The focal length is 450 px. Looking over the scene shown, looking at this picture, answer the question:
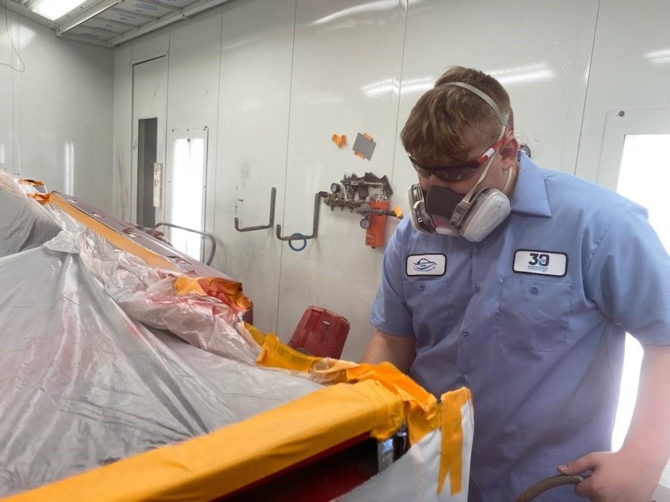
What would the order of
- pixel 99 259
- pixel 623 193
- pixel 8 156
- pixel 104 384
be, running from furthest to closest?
pixel 8 156, pixel 623 193, pixel 99 259, pixel 104 384

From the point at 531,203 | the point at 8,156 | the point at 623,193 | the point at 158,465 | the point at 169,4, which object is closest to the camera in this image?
the point at 158,465

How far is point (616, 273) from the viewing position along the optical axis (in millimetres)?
896

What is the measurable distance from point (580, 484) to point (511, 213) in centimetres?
55

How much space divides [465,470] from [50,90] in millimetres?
5127

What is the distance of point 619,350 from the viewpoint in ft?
3.31

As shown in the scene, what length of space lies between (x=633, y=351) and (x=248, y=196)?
2.46 meters

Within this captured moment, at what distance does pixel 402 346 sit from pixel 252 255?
7.06 feet

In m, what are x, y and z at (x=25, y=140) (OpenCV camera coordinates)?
(-2.94, -1.05, 4.28)

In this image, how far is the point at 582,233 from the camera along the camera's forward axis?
946mm

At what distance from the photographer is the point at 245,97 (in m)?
3.19

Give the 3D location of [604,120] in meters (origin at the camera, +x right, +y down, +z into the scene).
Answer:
(0.95, -0.46, 1.59)

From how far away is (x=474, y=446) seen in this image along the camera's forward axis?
3.57ft

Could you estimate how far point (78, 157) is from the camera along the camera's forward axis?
470 centimetres

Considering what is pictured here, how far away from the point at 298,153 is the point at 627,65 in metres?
1.77

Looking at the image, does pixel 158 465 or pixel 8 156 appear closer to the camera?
pixel 158 465

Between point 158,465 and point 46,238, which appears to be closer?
point 158,465

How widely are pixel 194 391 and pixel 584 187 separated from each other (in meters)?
0.91

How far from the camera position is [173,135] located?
3.97m

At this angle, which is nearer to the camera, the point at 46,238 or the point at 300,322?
the point at 300,322

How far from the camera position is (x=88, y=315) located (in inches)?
34.0

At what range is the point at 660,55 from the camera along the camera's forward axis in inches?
56.9

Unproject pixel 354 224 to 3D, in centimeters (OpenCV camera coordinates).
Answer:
(11, -15, 252)
